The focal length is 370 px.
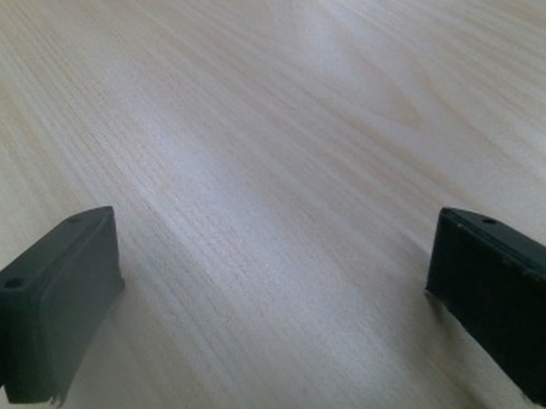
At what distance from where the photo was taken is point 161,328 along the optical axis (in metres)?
0.094

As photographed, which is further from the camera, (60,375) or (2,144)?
(2,144)

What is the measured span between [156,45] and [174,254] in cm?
8.8

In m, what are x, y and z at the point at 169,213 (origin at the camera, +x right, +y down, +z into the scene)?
(-0.031, 0.003, 0.109)

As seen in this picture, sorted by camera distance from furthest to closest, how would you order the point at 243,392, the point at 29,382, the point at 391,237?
the point at 391,237 > the point at 243,392 > the point at 29,382

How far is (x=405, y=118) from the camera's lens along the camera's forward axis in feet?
0.430

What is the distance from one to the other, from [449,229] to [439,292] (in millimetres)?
20

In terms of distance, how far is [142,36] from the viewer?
14.3 centimetres

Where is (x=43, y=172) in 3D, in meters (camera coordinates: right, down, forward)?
(-0.074, -0.010, 0.112)

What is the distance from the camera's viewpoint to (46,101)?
126 mm

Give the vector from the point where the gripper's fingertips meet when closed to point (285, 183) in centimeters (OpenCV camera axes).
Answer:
(0.5, -1.3, 0.3)

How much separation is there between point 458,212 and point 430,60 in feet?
0.275

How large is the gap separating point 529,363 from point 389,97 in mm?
94

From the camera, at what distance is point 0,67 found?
132 mm

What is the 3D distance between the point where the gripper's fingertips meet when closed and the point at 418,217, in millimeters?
44

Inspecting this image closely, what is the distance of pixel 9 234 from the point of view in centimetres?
10.2

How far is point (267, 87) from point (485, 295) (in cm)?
9.4

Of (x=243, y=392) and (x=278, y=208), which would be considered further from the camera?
(x=278, y=208)

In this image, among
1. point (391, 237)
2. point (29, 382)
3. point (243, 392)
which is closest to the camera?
point (29, 382)

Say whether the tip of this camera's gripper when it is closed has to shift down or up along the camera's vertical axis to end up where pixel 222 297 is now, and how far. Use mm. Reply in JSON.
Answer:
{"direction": "down", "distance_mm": 18}

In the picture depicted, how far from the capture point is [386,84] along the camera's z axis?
138 mm

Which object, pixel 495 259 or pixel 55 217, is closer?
pixel 495 259

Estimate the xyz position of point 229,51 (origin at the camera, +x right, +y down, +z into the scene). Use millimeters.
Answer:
(-17, -59, 142)

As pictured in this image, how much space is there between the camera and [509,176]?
0.123m

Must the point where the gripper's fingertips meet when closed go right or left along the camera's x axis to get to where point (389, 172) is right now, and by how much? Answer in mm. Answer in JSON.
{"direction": "right", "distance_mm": 38}

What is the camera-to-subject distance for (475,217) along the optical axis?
0.084 m

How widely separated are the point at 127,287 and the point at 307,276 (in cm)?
4.9
